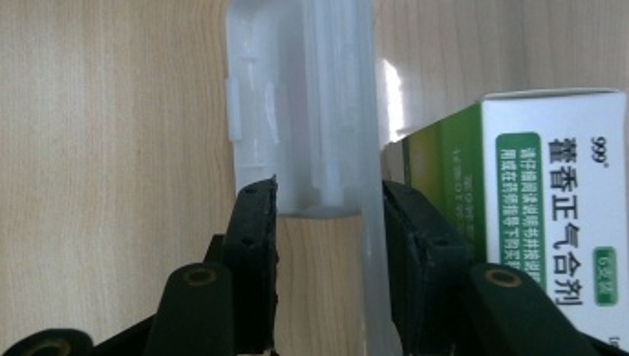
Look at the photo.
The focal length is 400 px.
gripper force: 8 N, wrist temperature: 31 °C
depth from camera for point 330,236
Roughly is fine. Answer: 0.17 metres
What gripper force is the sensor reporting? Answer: 8 N
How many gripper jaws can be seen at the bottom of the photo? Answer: There are two gripper jaws.
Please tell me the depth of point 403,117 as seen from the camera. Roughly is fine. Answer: 0.18 metres
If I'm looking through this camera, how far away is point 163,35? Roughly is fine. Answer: 0.17 metres
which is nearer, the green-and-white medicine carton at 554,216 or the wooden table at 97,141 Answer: The green-and-white medicine carton
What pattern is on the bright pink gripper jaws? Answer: The jaws are black, not pink.
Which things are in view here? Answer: A carton, a translucent plastic container, black gripper jaws and a wood-grain surface.
